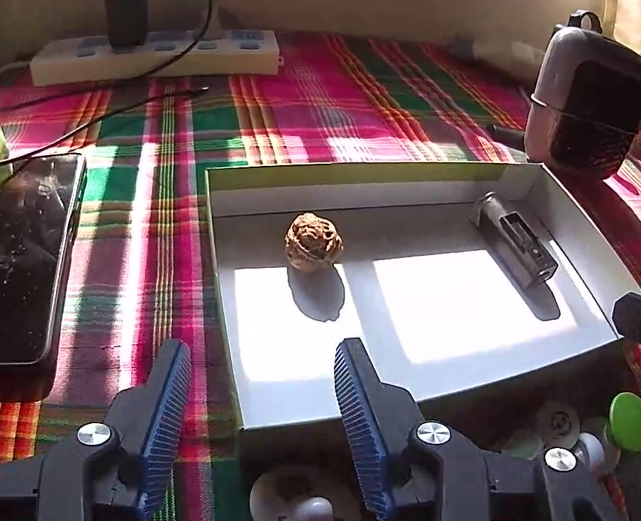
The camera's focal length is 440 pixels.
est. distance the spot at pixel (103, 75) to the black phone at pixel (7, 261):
255 mm
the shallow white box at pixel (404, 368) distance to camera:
202 mm
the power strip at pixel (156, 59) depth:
368 mm
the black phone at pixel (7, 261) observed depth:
191 mm
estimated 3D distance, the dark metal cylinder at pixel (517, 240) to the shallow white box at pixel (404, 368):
114 mm
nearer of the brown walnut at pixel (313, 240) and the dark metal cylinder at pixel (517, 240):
The brown walnut
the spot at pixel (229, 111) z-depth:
339 mm
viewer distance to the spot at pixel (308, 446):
161 mm
